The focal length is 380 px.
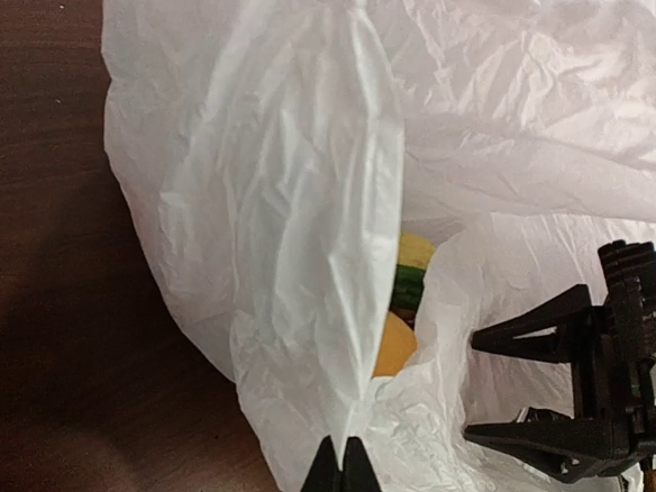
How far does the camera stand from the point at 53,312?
0.526ft

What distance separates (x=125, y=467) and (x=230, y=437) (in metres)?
0.06

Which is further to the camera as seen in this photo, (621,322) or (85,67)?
(85,67)

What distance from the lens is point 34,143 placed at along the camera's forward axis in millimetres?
187

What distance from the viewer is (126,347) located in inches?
7.06

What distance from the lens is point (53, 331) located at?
0.513ft

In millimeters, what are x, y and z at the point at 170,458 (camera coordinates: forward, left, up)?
(164, 84, -110)

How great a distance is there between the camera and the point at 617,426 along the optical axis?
0.13 meters

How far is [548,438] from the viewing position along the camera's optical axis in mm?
148

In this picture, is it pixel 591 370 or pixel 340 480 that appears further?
pixel 591 370

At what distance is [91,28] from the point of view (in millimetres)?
251

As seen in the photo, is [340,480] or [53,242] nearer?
[340,480]

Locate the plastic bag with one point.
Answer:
[293, 201]

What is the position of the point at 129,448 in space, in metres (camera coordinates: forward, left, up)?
(0.154, 0.101, -0.102)

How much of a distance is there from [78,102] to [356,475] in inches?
11.16

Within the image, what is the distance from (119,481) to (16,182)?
177 mm

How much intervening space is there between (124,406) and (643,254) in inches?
9.75

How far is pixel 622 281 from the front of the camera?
0.373ft
